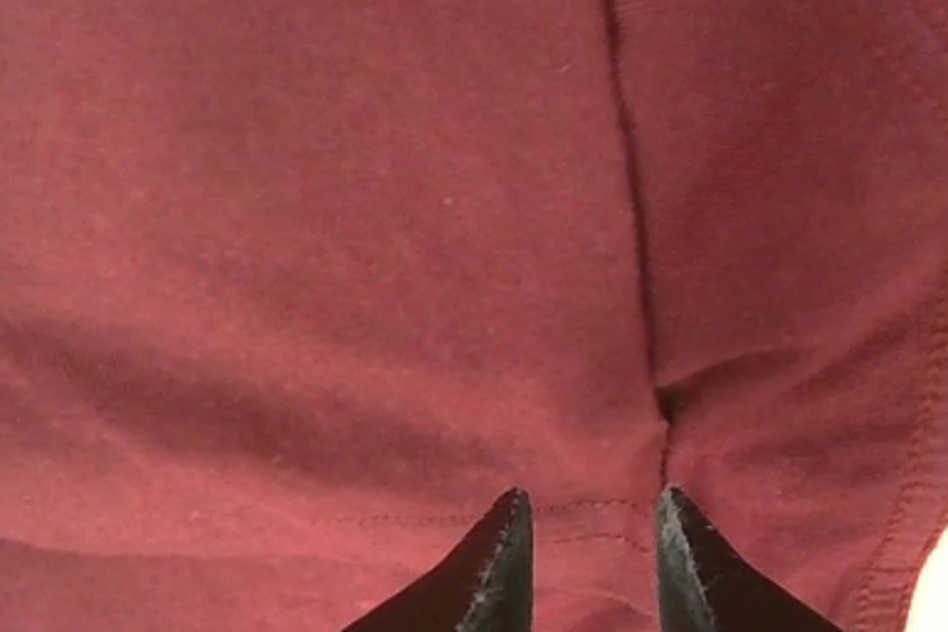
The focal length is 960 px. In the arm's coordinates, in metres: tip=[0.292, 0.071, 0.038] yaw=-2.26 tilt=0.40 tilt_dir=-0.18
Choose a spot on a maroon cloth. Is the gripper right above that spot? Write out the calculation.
Maroon cloth: at (319, 171)
Where the gripper would land: (621, 440)
Error right in the image ~ -0.050 m
Error up in the image ~ 0.045 m
Image right, in the arm's axes = (cos(yaw), sin(yaw)) = (cos(-2.26), sin(-2.26)) = (-0.636, -0.772)
Image up, in the arm's axes = (-sin(yaw), cos(yaw)) = (0.772, -0.636)
Move = error right * image right + error up * image up = -0.050 * (-0.636, -0.772) + 0.045 * (0.772, -0.636) = (0.067, 0.010) m
Goal = tip + move = (0.292, 0.071) + (0.067, 0.010) = (0.359, 0.081) m
Distance to move = sqrt(0.067**2 + 0.010**2) = 0.068 m
Lined up (within 0.02 m)? 0.068 >= 0.02, so no
